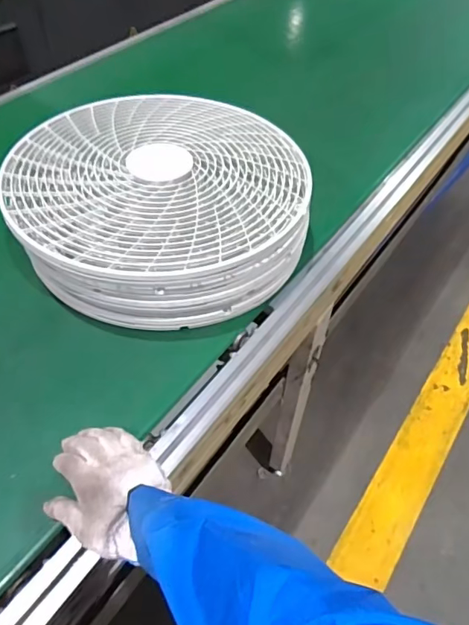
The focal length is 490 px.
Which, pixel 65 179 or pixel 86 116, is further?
pixel 86 116

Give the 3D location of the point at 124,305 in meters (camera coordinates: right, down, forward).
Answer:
(-0.151, -0.009, 0.688)

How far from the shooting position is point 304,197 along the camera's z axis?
733mm

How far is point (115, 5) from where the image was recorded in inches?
74.49

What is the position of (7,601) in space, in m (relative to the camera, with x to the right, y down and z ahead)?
(-0.231, 0.294, 0.505)

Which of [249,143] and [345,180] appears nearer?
[249,143]

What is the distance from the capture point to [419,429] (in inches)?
59.18

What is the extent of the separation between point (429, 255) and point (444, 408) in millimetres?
658

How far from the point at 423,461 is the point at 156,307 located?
1102 mm

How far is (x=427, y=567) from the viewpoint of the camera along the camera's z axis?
1242 mm

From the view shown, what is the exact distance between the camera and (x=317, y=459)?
4.789ft

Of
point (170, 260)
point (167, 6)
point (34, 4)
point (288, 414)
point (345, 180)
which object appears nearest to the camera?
point (170, 260)

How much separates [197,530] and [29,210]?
47.5cm

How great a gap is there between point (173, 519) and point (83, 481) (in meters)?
0.13

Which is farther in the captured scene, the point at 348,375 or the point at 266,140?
the point at 348,375

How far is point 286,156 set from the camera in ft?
2.60

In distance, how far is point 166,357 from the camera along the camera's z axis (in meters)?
0.70

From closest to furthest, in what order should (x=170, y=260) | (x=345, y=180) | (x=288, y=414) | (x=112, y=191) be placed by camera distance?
(x=170, y=260)
(x=112, y=191)
(x=345, y=180)
(x=288, y=414)

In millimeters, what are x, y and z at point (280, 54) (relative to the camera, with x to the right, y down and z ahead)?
(205, -1153, 2224)

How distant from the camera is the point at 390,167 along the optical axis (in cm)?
100.4

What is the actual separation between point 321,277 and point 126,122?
405 millimetres

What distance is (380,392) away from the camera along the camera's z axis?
63.31 inches

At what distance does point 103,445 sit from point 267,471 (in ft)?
3.13
